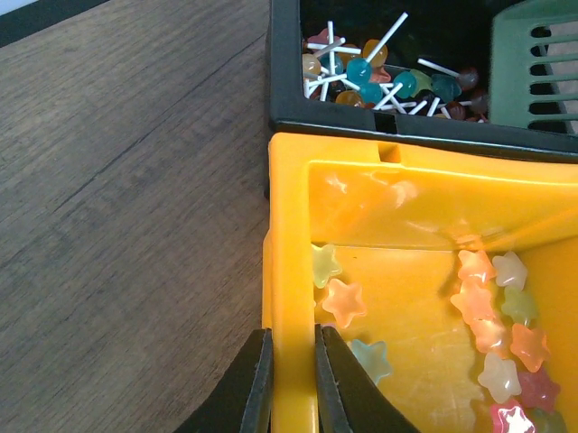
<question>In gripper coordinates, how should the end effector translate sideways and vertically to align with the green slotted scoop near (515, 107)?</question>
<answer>right by 10.6 centimeters and up by 5.0 centimeters</answer>
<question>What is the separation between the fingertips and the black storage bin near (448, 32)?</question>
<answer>about 19.7 centimeters</answer>
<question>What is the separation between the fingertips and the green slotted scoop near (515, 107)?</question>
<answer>about 15.6 centimeters</answer>
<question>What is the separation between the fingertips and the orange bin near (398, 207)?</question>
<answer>about 6.3 centimeters</answer>
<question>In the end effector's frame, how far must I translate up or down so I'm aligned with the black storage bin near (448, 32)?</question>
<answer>up by 8.5 centimeters</answer>
